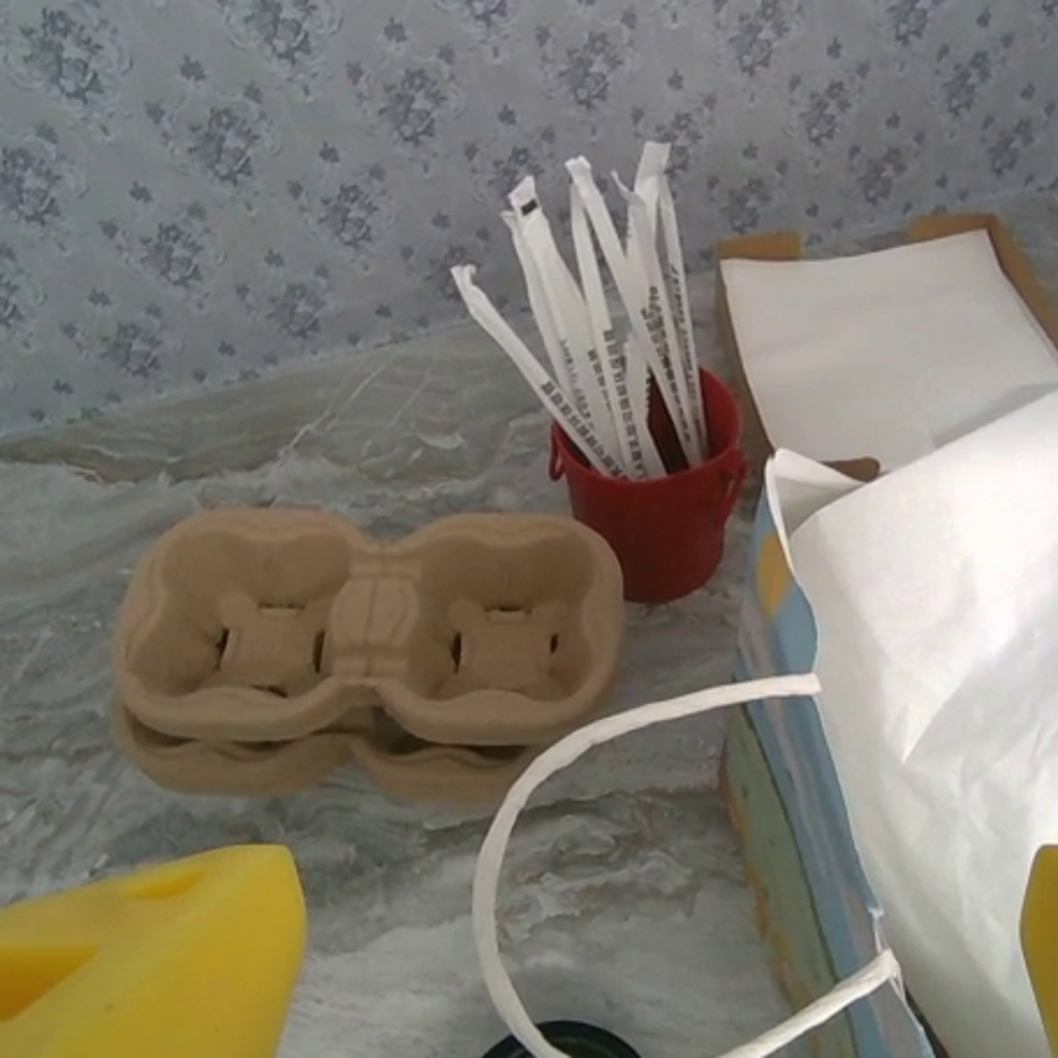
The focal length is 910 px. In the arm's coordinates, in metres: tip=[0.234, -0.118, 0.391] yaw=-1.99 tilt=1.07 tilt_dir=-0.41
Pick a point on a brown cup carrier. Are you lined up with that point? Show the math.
Brown cup carrier: pixel (290, 647)
Spot straight below the gripper: below the image
Offset right in the image ≈ -0.178 m
Offset up in the image ≈ 0.186 m
Image right, in the arm's axes = (cos(yaw), sin(yaw)) = (cos(-1.99), sin(-1.99)) = (-0.407, -0.913)
Image up, in the arm's axes = (-sin(yaw), cos(yaw)) = (0.913, -0.407)
Move = offset right * image right + offset up * image up = -0.178 * (-0.407, -0.913) + 0.186 * (0.913, -0.407) = (0.242, 0.087) m
Target = tip + move = (0.234, -0.118) + (0.242, 0.087) = (0.476, -0.031) m
Distance to move = sqrt(0.242^2 + 0.087^2) = 0.257 m
Lined up (within 0.02 m)? 0.257 >= 0.02, so no
